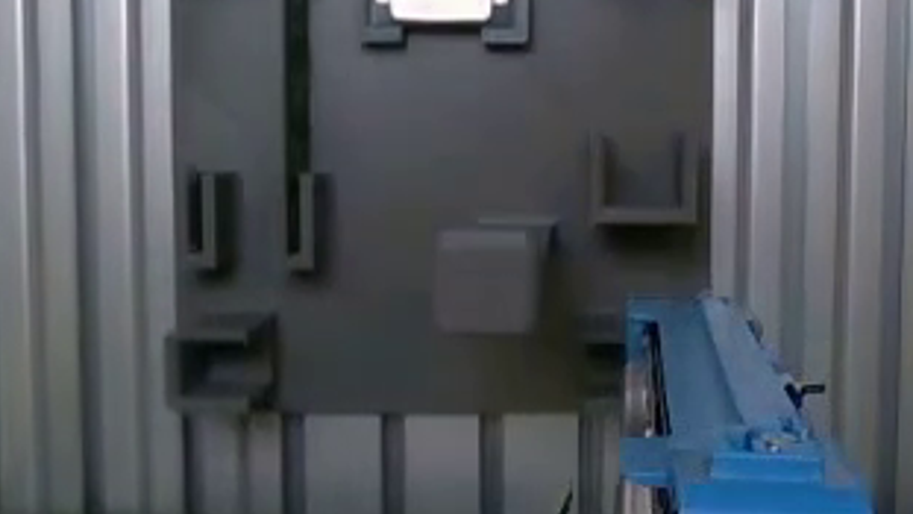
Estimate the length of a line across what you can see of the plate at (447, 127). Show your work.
Real span ≈ 20.5 cm
Edges: (174, 131), (708, 138)
Span in pixels = √((708 − 174)² + (138 − 131)²) = 534 px
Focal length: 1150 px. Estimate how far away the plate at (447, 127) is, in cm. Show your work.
Depth = focal length × real span ÷ span in pixels = 1150 × 20.5 ÷ 534 = 44.1 cm
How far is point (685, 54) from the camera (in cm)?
44.4
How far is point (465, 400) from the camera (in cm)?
45.0
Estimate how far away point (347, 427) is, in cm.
45.4
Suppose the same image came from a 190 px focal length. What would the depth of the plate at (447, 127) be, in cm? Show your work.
Depth = focal length × real span ÷ span in pixels = 190 × 20.5 ÷ 534 = 7.3 cm
